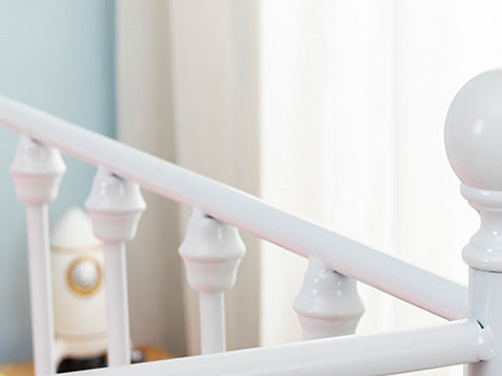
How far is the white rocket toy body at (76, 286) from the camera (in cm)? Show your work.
Opposite edges: (75, 207), (82, 359)
True size ~ 15.4 cm
Size in pixels = sqrt((82 - 75)**2 + (359 - 207)**2) = 152 px
Focal length ~ 1910 px
Depth = focal length * true size / size in pixels = 1910 * 15.4 / 152 = 193.5 cm
